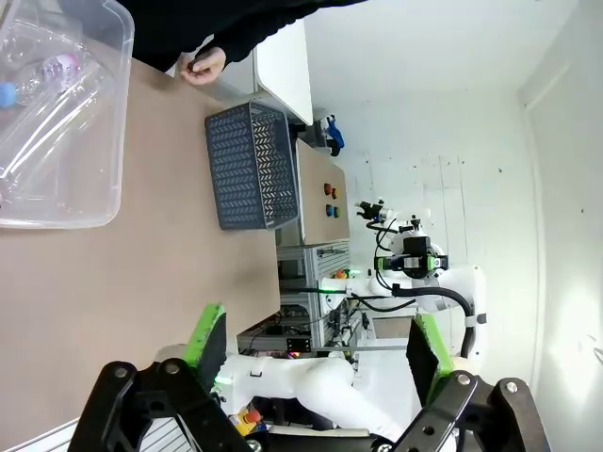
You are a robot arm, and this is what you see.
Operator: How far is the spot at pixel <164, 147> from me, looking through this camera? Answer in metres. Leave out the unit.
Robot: 0.63
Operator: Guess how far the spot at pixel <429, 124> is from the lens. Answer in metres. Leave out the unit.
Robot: 2.98
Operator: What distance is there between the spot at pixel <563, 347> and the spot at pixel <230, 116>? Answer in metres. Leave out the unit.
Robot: 3.09
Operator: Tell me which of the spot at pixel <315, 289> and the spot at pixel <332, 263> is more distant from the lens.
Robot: spot at pixel <332, 263>
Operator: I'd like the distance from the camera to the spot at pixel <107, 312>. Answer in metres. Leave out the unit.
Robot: 0.47
